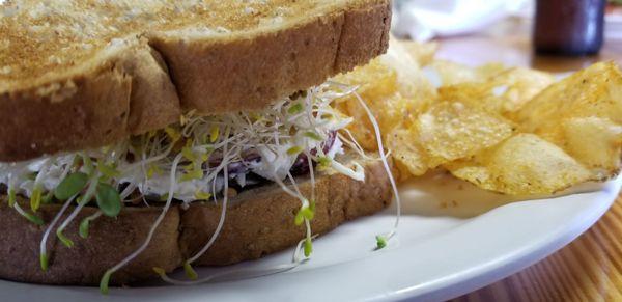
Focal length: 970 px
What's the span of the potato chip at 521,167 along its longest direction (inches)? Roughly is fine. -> 2 in.
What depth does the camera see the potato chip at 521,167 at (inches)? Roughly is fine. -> 13 in.
